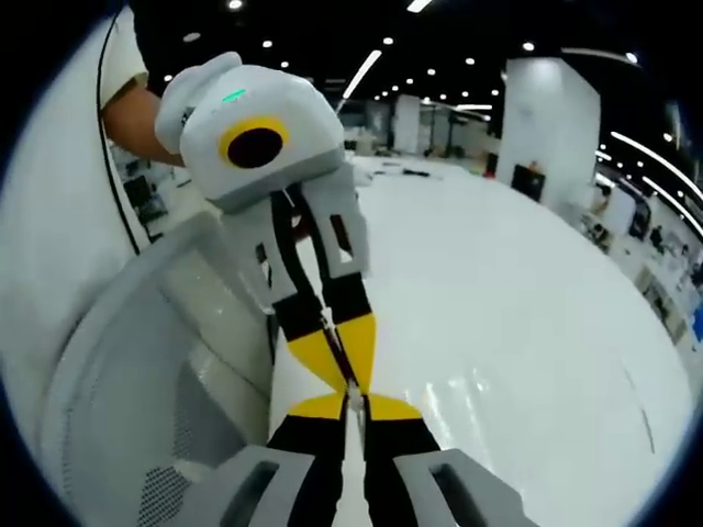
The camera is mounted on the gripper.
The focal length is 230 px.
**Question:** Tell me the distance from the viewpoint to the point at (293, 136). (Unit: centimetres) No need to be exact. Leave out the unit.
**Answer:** 8

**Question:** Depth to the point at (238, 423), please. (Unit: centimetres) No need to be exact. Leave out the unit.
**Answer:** 18

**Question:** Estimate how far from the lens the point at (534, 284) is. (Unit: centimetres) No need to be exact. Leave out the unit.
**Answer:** 35

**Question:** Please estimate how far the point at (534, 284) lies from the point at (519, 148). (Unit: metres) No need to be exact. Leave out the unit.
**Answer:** 2.52

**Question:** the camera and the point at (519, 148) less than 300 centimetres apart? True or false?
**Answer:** true

